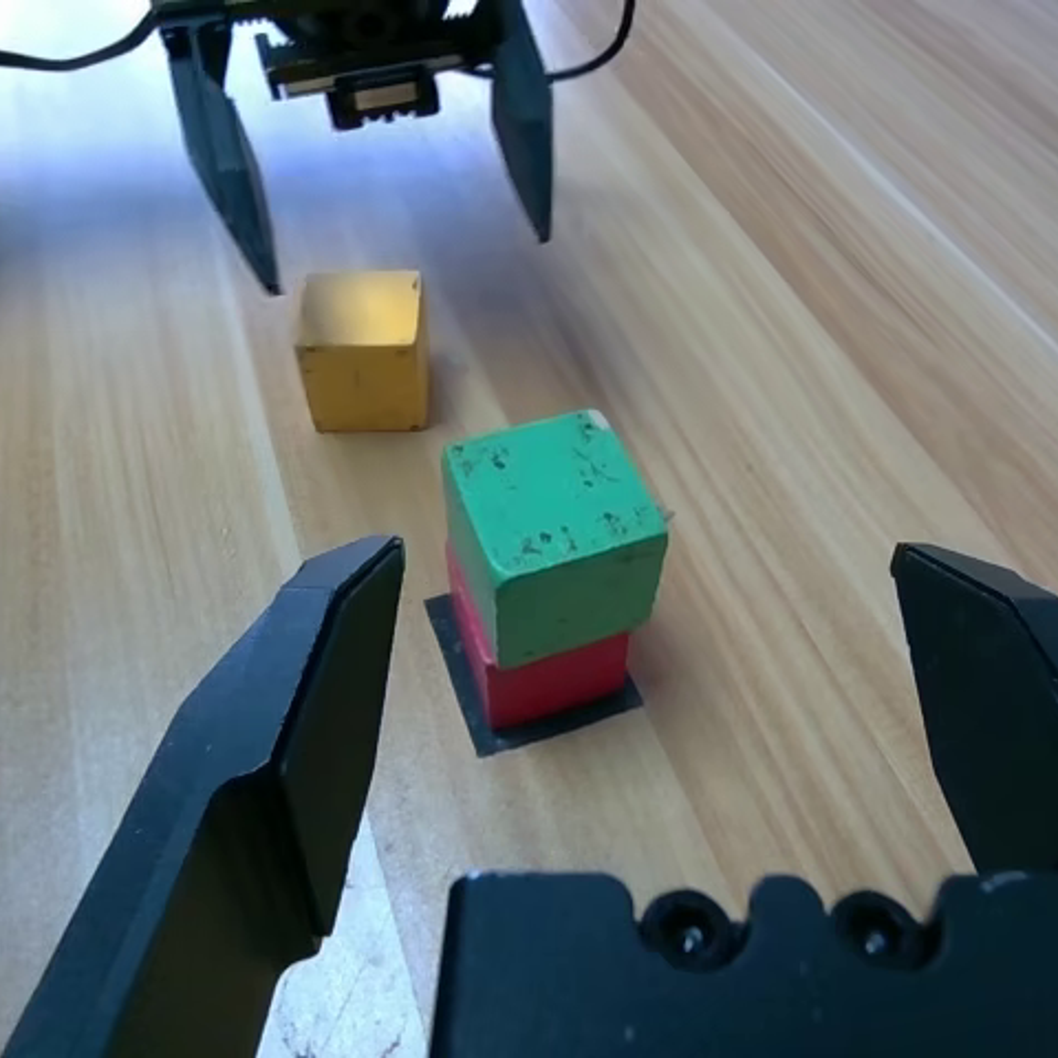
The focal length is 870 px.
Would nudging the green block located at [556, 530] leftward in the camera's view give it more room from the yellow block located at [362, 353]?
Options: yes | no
no
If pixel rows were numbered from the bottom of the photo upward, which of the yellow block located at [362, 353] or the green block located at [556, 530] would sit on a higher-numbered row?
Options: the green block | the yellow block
the yellow block
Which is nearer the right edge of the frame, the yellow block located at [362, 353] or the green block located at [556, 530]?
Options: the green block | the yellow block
the green block
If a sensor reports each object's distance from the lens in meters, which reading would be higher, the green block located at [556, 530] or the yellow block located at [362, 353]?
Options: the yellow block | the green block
the yellow block
